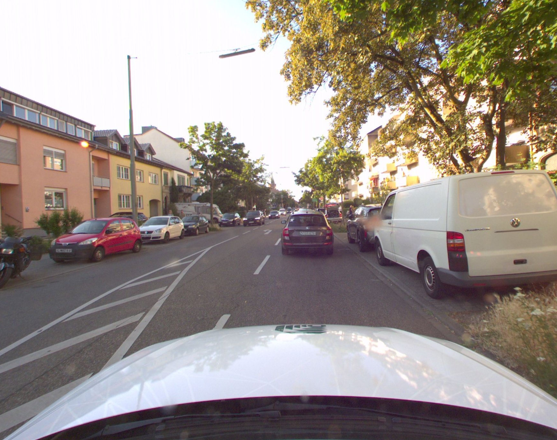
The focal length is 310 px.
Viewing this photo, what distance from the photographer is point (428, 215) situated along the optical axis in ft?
16.3

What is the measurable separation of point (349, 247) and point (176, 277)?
6872 millimetres

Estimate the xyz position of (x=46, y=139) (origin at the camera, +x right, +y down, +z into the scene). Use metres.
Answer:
(-16.98, -5.88, 23.79)

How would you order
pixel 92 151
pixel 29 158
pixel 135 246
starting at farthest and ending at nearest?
pixel 92 151, pixel 29 158, pixel 135 246

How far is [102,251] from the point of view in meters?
11.6

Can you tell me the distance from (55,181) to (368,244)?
24.6 m

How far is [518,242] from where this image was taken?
4.20 m

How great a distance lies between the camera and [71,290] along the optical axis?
7134 mm

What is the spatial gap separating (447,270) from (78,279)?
8.55 metres

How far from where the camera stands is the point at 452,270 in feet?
14.2

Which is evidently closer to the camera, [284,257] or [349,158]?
[284,257]

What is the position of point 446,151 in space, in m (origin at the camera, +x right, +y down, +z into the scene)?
(5.98, -2.39, 10.60)

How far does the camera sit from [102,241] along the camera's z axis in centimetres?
1158

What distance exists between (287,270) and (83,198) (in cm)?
2614

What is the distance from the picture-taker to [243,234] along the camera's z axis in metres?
21.0

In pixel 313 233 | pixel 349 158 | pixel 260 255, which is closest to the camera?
pixel 313 233

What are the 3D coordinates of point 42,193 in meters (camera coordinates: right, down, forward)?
(-16.85, -1.95, 23.42)

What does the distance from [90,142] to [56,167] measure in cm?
450

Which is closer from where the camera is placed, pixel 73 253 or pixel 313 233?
pixel 313 233

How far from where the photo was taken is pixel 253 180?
42217mm

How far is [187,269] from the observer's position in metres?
8.41

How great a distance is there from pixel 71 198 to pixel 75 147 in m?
4.26

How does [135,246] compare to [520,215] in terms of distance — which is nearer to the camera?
[520,215]
